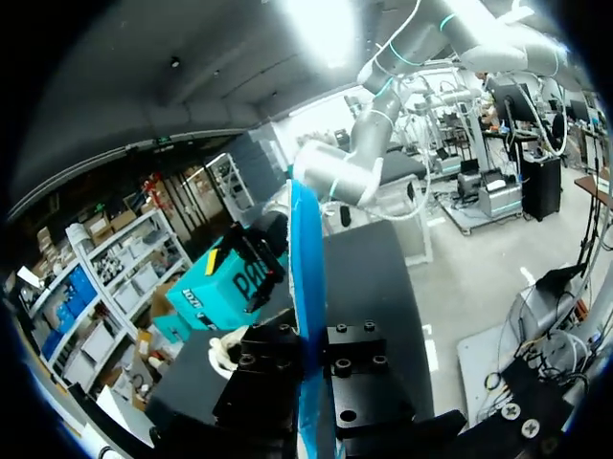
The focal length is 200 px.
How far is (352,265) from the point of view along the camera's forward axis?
549mm

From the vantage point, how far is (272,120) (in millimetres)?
4177

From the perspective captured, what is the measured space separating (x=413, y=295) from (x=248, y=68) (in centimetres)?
382.4

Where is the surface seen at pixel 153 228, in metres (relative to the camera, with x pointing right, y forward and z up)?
(-2.006, 2.004, 0.083)

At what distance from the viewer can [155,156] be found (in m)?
2.390

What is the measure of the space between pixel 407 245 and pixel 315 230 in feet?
5.933

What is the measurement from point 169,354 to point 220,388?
5.329ft

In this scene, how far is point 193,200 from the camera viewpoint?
3024 millimetres

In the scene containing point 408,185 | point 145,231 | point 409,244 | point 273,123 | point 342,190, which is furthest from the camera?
point 273,123

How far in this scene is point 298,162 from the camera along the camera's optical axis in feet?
1.291

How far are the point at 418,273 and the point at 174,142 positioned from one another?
380.6cm

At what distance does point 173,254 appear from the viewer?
214.0 centimetres

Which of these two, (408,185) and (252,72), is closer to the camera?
(408,185)

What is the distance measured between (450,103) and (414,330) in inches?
69.73

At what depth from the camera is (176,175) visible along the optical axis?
2760mm

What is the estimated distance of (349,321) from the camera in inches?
14.88

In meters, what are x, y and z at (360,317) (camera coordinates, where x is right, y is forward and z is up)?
(0.098, 0.374, -0.167)

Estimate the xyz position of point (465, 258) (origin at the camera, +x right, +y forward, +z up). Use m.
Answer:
(1.157, 1.199, -0.182)

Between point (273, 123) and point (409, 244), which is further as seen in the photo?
point (273, 123)

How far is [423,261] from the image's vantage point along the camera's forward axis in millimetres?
1410

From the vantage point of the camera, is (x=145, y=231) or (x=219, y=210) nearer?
(x=145, y=231)

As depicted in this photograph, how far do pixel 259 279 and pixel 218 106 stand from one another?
13.601ft

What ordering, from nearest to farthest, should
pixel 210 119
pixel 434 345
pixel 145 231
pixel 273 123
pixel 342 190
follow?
1. pixel 342 190
2. pixel 434 345
3. pixel 145 231
4. pixel 210 119
5. pixel 273 123
